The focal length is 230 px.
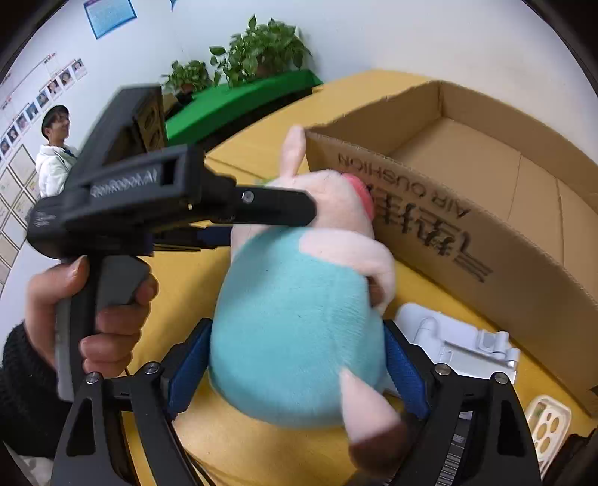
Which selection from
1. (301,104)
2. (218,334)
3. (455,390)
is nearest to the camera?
(455,390)

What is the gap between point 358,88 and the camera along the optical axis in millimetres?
408

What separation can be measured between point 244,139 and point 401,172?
0.315 m

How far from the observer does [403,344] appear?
90 millimetres

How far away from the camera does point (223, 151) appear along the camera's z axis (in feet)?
1.117

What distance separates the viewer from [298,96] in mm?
963

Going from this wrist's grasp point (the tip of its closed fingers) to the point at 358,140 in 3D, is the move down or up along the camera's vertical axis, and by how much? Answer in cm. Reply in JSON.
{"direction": "up", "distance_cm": 15.3}

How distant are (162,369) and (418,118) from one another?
376mm

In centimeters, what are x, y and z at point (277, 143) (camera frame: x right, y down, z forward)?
(-2.4, -16.7, 30.6)

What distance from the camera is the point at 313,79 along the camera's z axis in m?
0.870

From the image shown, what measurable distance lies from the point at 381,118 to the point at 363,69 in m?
0.794

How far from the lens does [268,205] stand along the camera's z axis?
0.097 metres

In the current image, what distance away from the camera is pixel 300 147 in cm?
12.6

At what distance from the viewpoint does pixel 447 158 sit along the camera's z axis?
222 mm

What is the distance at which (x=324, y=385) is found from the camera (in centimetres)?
7.9

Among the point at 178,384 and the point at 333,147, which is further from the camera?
the point at 333,147

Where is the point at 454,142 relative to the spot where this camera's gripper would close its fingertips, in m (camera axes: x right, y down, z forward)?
(0.229, -0.201, 0.108)

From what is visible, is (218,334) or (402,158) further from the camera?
(402,158)

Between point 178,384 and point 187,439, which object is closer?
point 178,384

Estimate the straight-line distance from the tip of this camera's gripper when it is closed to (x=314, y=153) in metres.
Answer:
0.121

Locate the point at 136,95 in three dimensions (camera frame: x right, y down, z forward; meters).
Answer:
(-0.082, -0.084, 0.074)

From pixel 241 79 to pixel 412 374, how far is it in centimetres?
116.5

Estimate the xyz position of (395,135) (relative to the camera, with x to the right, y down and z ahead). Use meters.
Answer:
(0.127, -0.152, 0.235)

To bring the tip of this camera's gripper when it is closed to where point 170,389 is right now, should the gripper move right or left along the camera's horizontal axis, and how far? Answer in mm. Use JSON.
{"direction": "left", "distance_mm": 47}

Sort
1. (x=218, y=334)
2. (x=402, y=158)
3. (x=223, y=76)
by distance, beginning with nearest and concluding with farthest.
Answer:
(x=218, y=334) < (x=402, y=158) < (x=223, y=76)

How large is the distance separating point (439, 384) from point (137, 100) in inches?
7.21

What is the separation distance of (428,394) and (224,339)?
0.087 meters
